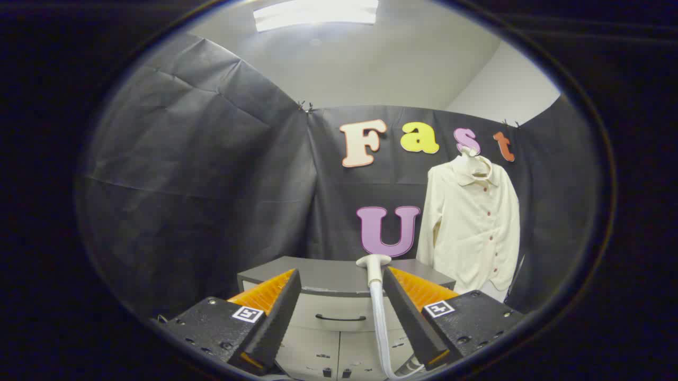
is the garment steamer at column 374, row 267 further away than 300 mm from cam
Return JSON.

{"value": true}

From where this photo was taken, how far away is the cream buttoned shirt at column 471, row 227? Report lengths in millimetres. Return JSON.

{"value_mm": 443}

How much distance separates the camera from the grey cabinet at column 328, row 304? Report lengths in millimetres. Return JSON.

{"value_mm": 306}

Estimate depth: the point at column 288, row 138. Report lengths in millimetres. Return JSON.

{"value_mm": 799}

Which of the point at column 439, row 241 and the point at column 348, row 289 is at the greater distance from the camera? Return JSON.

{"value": "point at column 439, row 241"}

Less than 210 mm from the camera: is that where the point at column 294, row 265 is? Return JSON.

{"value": false}

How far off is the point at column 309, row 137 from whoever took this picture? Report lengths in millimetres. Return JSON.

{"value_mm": 956}

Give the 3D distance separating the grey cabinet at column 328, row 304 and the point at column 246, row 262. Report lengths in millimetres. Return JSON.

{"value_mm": 356}

